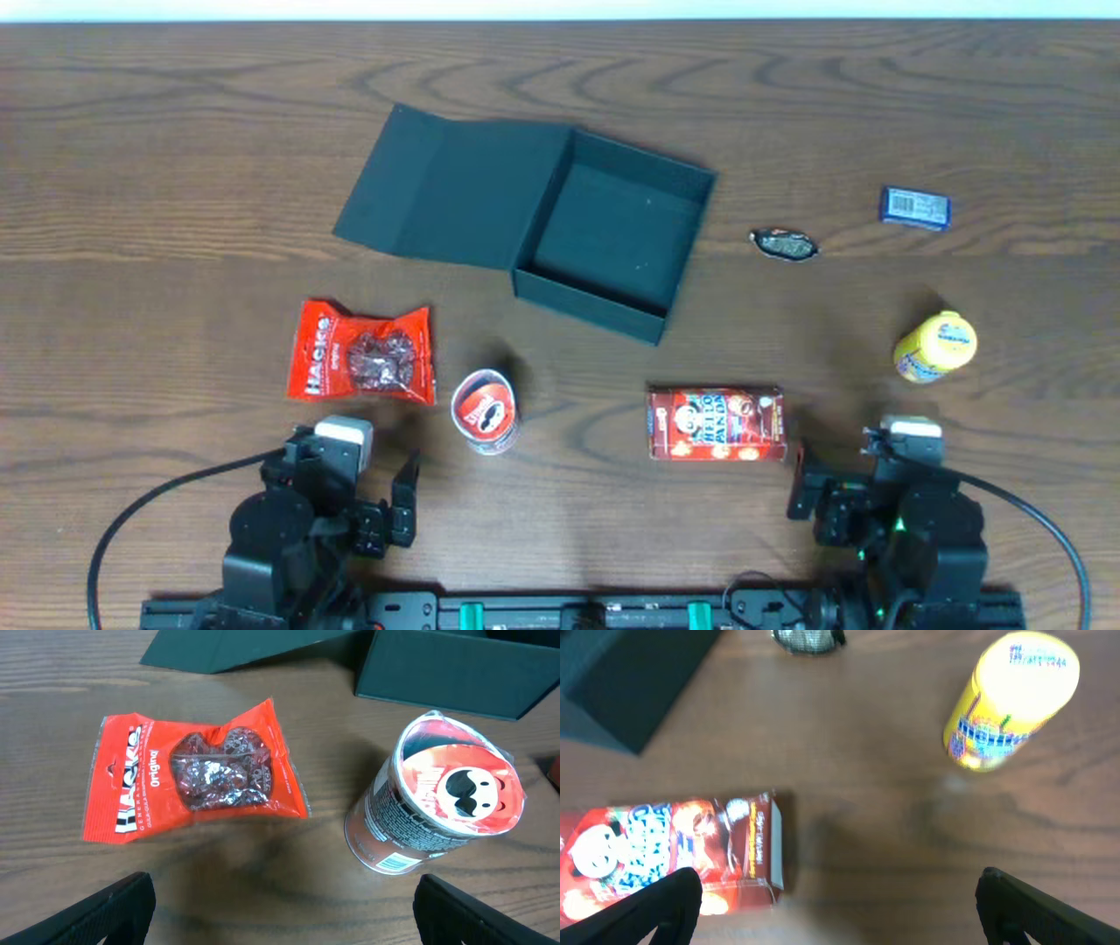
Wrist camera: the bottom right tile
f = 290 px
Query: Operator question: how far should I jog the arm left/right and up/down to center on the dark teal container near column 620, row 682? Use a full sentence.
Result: Lining the jaws up with the dark teal container near column 620, row 682 requires a translation of 16.6 centimetres to the left and 5.4 centimetres up.
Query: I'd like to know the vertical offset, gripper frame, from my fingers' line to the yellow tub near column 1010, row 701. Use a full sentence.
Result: The up/down move of the end effector in its own frame that lines it up with the yellow tub near column 1010, row 701 is 4.8 centimetres up.
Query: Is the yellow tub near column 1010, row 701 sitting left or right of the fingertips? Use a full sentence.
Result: Aligning the TCP with the yellow tub near column 1010, row 701 requires a shift to the right.
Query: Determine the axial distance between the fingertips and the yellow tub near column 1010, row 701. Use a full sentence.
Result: Depth-wise, along the approach, the yellow tub near column 1010, row 701 lies in front of the fingers by 10.2 centimetres.
